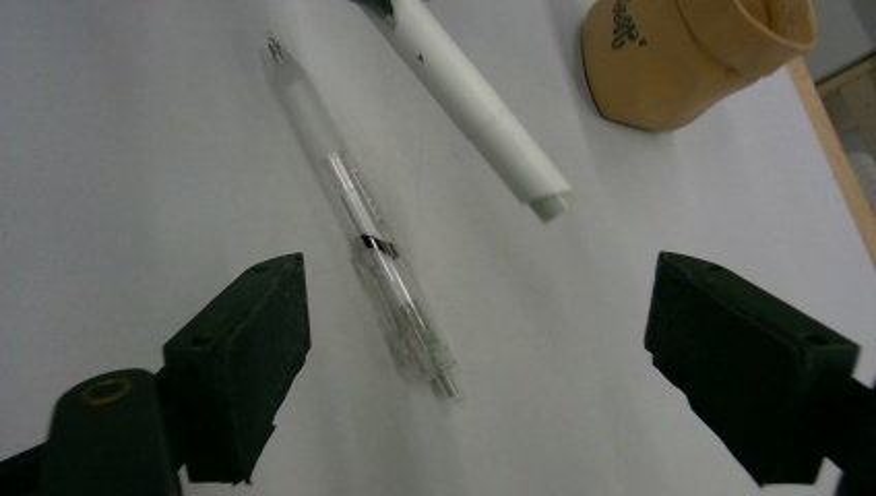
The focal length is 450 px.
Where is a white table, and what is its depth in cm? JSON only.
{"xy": [127, 125], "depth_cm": 14.2}
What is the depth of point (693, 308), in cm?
8.3
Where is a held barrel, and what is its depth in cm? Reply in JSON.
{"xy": [476, 106], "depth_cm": 11.0}
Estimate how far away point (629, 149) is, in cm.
24.3
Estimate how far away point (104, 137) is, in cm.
13.8
